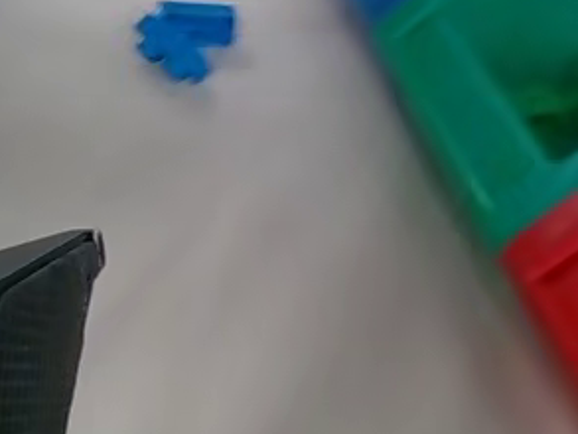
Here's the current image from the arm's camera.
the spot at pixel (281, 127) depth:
0.293 meters
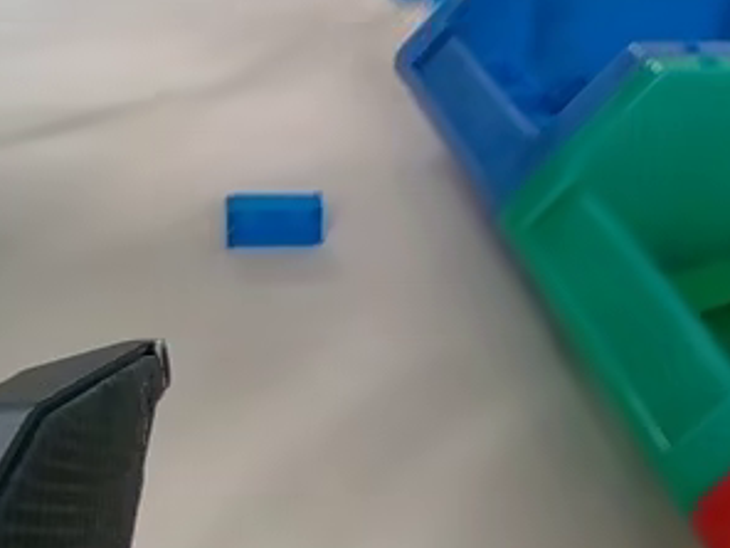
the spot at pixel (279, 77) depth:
0.429 meters
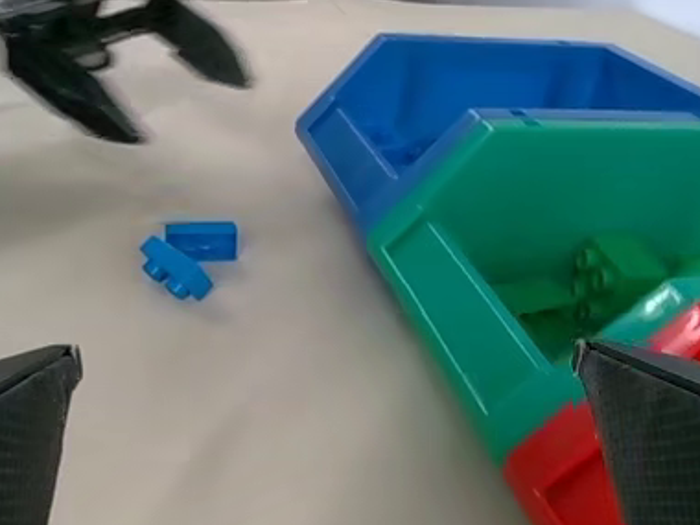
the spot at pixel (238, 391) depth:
0.246 meters
